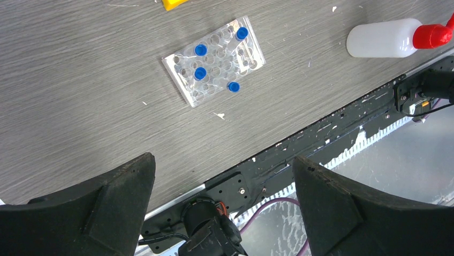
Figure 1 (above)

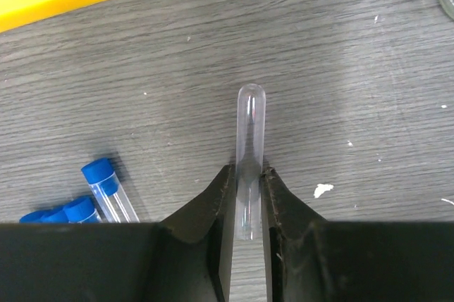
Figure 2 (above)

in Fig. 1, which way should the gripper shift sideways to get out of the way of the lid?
Left
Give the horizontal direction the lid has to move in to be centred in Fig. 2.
Right
